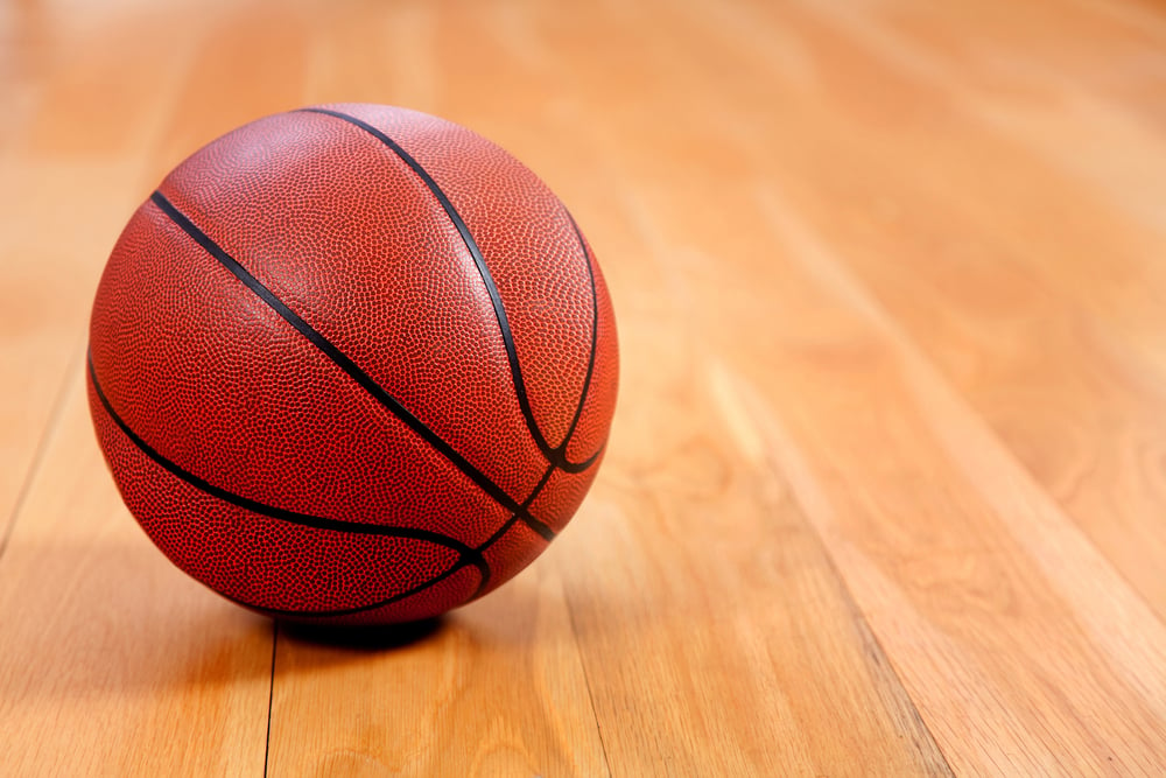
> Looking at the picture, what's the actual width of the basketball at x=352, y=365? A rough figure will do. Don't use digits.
Twenty-four centimetres.
